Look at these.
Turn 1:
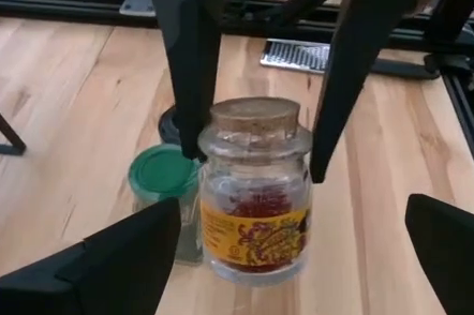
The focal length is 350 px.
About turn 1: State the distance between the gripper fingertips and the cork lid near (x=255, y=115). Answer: around 3.3 centimetres
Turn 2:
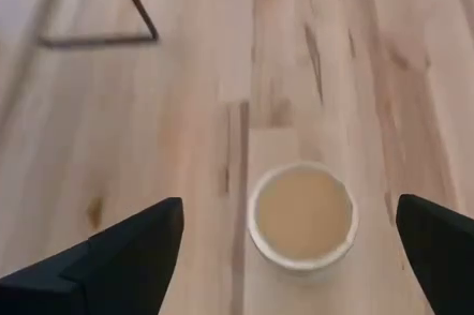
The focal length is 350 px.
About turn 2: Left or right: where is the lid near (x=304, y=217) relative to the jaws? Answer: right
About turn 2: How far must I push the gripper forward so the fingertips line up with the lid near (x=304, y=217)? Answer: around 6.2 centimetres
